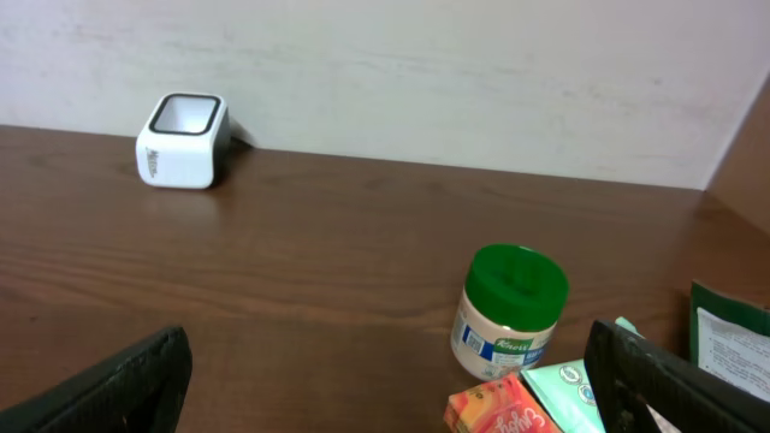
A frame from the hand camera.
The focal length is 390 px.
1. The green packet near x=557, y=383 — how much sideways and how much up or down to line up? No need to be exact.
right by 118 mm, down by 140 mm
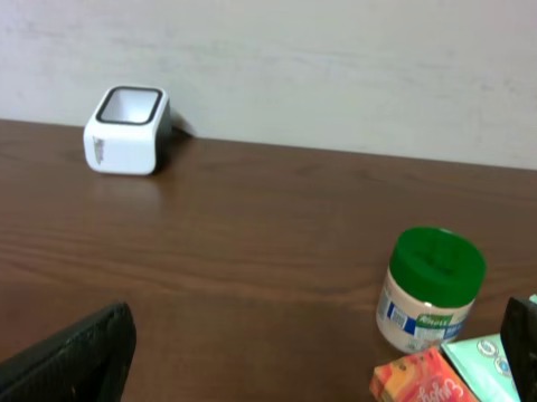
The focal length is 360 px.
2. The orange box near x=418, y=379 — how much sideways and how much up or down to line up? No need to be exact.
right by 69 mm, down by 133 mm
